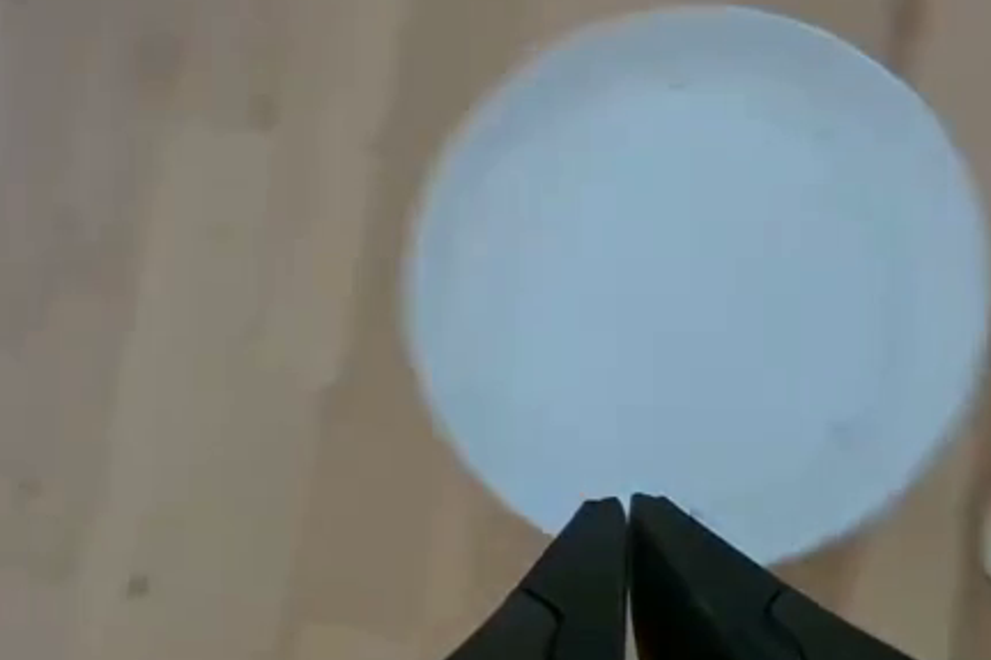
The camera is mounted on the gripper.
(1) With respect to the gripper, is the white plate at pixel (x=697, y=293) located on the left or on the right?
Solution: Right
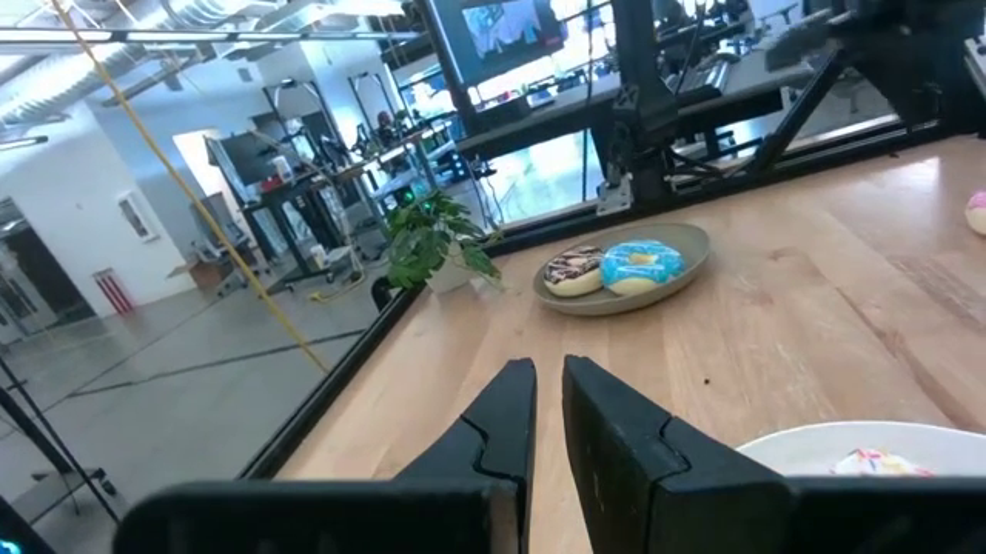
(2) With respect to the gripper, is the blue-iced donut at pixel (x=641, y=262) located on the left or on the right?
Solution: Right
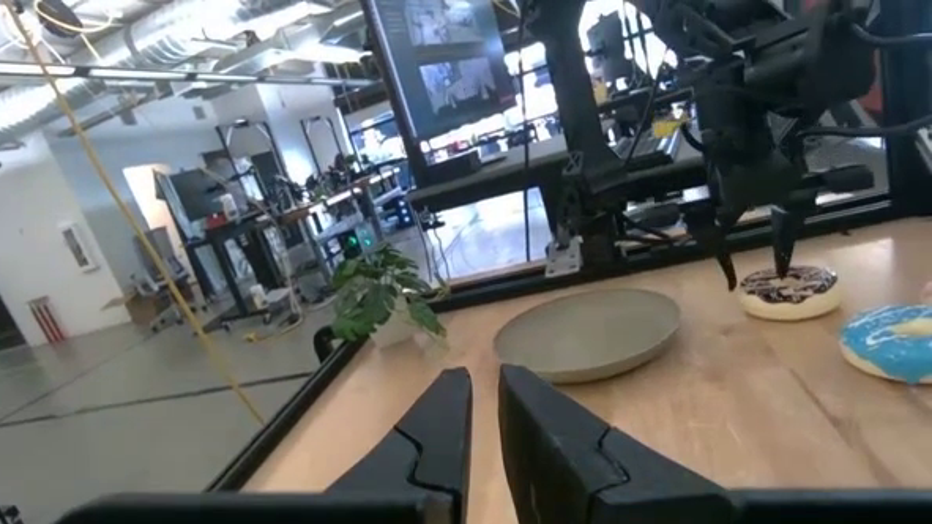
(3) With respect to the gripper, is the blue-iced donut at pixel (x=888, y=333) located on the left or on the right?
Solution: Right
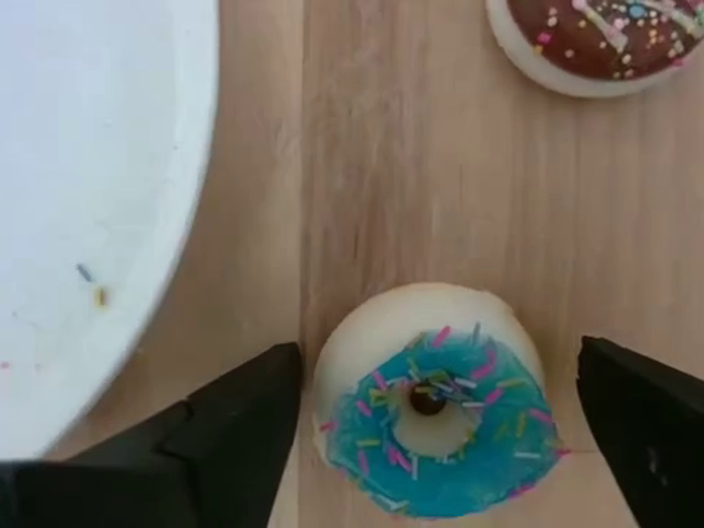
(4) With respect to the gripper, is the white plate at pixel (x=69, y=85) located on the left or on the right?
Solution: Left
